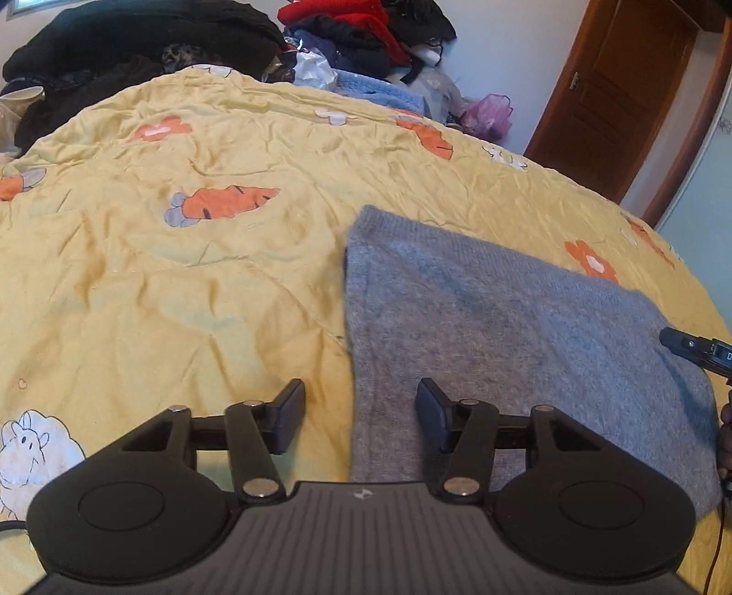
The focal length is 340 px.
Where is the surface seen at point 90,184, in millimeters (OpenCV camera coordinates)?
(-242, -106, 220)

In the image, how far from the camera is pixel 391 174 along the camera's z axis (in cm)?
36.2

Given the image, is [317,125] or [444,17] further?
[444,17]

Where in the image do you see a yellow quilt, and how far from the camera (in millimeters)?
(192, 283), 183 millimeters

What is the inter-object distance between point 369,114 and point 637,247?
1.883 ft

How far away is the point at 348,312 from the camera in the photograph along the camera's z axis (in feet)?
0.641

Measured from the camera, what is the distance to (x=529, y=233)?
1.216 ft

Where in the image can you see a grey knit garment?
(512, 329)

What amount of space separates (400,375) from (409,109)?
0.774 metres

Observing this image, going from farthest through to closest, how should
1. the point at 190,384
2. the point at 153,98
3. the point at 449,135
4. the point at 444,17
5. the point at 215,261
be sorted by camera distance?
the point at 444,17
the point at 449,135
the point at 153,98
the point at 215,261
the point at 190,384

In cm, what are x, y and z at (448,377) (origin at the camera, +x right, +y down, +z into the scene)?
(4.5, 3.9, 17.3)

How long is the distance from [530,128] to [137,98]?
2.393m

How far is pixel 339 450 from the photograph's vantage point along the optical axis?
144 millimetres

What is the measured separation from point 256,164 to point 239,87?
0.296 meters

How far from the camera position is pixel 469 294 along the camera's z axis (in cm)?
22.3

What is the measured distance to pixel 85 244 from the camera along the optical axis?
176 millimetres

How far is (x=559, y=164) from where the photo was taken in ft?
6.656

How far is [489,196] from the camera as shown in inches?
16.35

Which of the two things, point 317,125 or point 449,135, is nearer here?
point 317,125
